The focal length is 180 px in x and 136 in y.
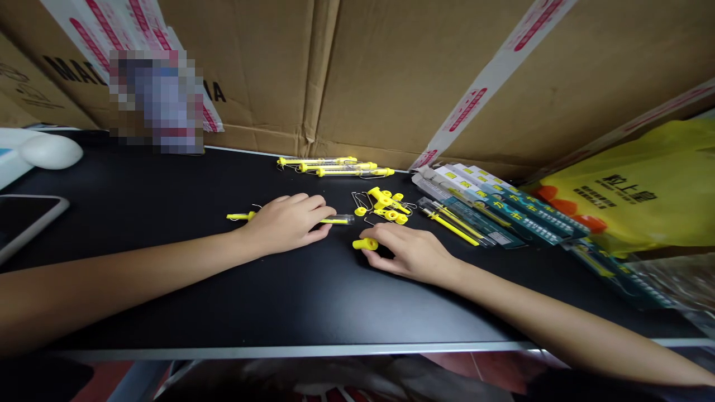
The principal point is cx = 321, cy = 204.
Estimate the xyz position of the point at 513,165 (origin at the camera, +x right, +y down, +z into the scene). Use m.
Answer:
(0.440, -0.119, 0.417)

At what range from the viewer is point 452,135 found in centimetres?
34.7

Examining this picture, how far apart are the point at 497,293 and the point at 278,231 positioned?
10.19 inches

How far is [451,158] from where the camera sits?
39.5 cm

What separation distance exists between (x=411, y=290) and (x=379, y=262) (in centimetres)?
7.2

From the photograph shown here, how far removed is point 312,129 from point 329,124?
0.113ft

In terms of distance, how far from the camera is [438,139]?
1.166 feet

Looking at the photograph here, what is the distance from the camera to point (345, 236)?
0.263 m

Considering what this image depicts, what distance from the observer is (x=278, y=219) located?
0.705 ft

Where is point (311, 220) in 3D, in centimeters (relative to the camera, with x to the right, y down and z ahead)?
(-1.2, 2.5, 22.8)

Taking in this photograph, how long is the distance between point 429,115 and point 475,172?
0.174m

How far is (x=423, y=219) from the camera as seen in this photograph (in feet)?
1.084

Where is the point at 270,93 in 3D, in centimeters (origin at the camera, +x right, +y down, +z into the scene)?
(-7.7, -22.9, 28.2)

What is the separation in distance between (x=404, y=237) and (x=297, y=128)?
0.305 m

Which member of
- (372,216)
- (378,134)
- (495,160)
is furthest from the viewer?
(495,160)

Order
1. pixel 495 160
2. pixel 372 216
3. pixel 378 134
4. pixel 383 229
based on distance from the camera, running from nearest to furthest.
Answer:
pixel 383 229 → pixel 372 216 → pixel 378 134 → pixel 495 160

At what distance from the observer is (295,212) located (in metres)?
0.219

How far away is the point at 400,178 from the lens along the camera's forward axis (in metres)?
0.398

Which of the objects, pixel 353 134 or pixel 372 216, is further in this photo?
pixel 353 134

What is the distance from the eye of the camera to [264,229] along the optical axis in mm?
211

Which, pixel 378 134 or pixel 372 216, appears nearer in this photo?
pixel 372 216

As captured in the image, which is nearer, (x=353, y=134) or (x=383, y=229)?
(x=383, y=229)

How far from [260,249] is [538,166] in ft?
2.100
